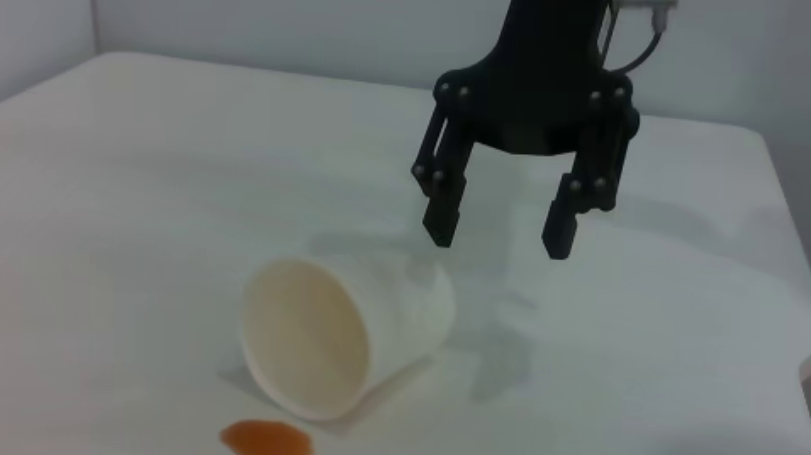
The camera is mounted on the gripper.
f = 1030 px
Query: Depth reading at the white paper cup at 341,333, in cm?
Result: Close to 46.1 centimeters.
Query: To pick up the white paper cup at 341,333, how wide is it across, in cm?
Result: Looks like 6.7 centimeters.
